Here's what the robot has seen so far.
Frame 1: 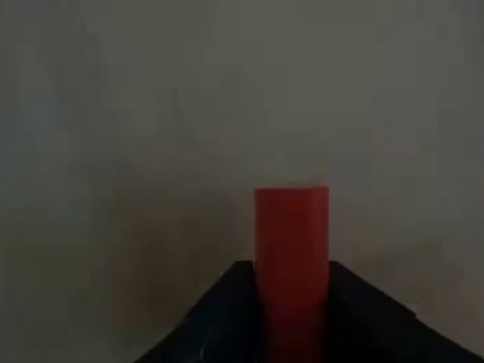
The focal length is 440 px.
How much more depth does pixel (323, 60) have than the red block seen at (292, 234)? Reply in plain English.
0.050 metres.
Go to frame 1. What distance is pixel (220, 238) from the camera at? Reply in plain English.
I'd estimate 0.127 metres.
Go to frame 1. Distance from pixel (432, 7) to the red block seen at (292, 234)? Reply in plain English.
0.098 metres or so.
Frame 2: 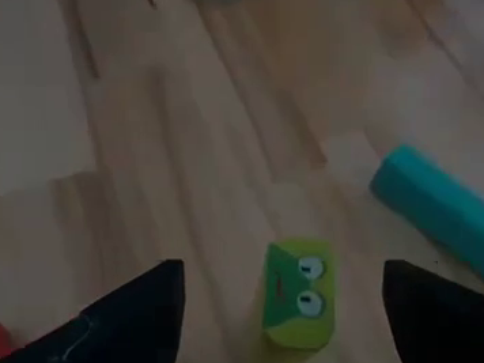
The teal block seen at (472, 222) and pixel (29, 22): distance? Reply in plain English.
About 0.230 metres.
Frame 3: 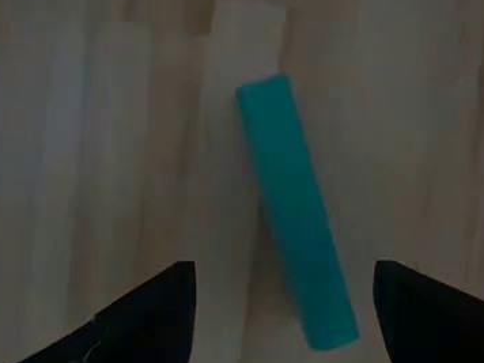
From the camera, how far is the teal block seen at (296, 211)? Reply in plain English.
It's roughly 0.118 metres from the lens.
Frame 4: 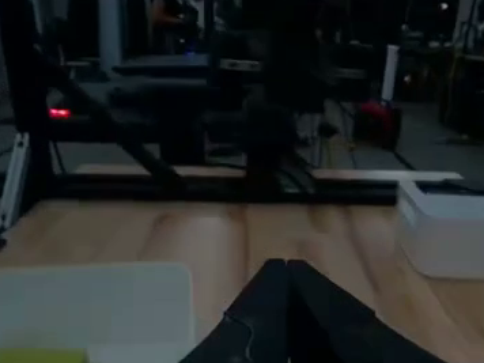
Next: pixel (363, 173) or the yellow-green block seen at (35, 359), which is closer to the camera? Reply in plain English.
Pretty sure it's the yellow-green block seen at (35, 359).
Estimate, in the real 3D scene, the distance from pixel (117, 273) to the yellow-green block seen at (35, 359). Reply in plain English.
It comes to 0.090 metres.
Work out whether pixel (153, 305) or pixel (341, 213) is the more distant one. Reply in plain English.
Pixel (341, 213) lies farther out.
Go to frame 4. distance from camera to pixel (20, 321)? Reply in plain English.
0.364 metres or so.
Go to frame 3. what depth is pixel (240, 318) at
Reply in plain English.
Close to 0.142 metres.
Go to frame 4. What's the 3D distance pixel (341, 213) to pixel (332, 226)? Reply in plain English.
I'd say 0.058 metres.
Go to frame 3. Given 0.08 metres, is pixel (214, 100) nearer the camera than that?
No
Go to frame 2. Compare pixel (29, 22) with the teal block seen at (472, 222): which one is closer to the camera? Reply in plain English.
The closer one is the teal block seen at (472, 222).
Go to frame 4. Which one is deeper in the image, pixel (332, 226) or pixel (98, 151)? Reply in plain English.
Pixel (98, 151) sits farther back.
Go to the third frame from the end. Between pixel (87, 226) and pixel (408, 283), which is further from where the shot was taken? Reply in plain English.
Pixel (87, 226) sits farther back.
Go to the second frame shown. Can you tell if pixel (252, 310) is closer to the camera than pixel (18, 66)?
Yes
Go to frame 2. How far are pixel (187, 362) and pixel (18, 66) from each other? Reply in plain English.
My estimate is 0.164 metres.
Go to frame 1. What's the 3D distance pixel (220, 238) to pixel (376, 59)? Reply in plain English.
Roughly 0.072 metres.
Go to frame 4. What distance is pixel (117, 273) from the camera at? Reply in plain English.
0.367 metres.
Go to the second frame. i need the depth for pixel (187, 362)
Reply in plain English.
Approximately 0.154 metres.
